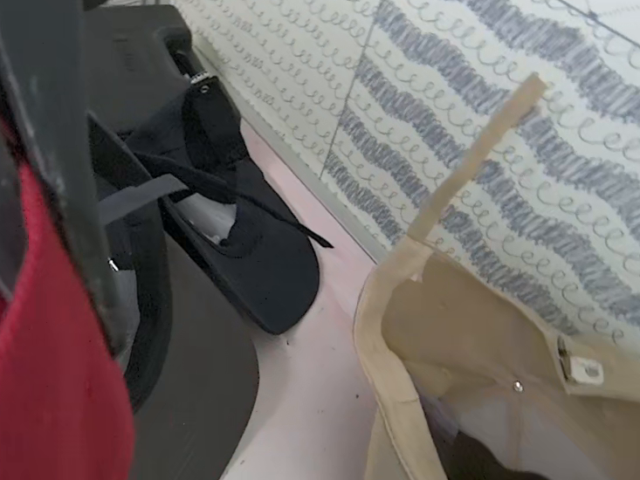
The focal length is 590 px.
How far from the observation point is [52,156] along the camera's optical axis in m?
0.087

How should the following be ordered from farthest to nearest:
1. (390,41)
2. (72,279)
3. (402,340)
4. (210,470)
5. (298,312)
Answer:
1. (390,41)
2. (298,312)
3. (402,340)
4. (210,470)
5. (72,279)

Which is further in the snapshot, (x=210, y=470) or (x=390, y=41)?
(x=390, y=41)

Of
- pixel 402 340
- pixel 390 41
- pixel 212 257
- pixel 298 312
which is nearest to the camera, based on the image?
pixel 212 257

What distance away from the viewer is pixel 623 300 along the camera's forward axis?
469mm

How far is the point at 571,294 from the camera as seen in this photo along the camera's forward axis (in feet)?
1.633

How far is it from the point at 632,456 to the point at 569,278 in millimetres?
122

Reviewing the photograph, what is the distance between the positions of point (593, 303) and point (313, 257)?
0.225 m

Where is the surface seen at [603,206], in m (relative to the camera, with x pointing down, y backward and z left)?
(-0.023, -0.459, -0.195)

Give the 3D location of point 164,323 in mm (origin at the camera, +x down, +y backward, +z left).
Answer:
(56, -414, 114)

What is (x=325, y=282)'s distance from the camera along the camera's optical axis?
562mm

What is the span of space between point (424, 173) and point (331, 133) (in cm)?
12.6

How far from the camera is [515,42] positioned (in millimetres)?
471

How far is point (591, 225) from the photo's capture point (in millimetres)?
470

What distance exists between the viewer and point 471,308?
48.1 centimetres

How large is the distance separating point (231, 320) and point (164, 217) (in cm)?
8.8

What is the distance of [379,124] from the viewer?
0.594m

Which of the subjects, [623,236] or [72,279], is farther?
[623,236]

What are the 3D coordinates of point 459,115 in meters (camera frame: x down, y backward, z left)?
(-0.100, -0.524, -0.113)

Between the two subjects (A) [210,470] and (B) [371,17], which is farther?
(B) [371,17]

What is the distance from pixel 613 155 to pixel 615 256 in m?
0.068

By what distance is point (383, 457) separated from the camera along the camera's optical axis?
404 millimetres

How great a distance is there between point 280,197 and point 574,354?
31.8cm
